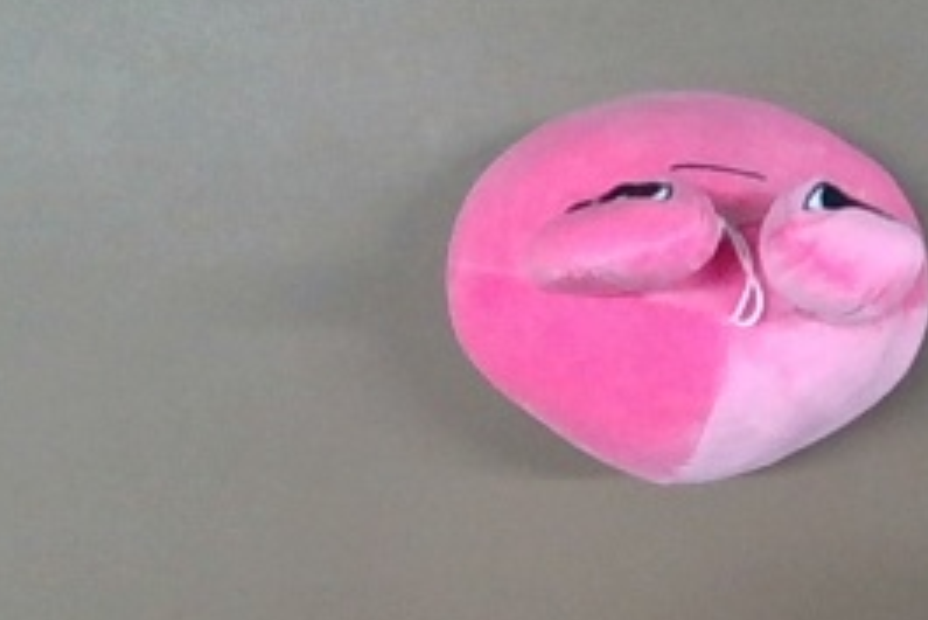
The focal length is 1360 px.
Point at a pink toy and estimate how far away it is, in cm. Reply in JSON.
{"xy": [691, 278], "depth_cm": 44.3}
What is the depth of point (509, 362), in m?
0.513
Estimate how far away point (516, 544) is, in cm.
62.3
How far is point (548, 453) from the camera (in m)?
0.612
